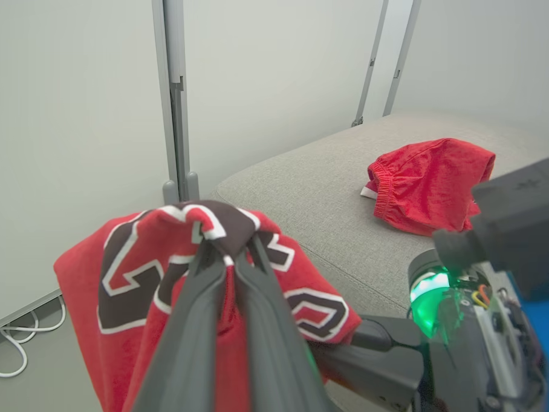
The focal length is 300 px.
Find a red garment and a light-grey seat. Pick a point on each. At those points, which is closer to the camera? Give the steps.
Red garment: pixel (424, 176), depth ≈ 40.2 cm
Light-grey seat: pixel (301, 186), depth ≈ 53.6 cm
Depths: 40.2 < 53.6
Answer: red garment
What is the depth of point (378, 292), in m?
0.365
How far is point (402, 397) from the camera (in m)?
0.114
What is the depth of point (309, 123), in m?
1.196
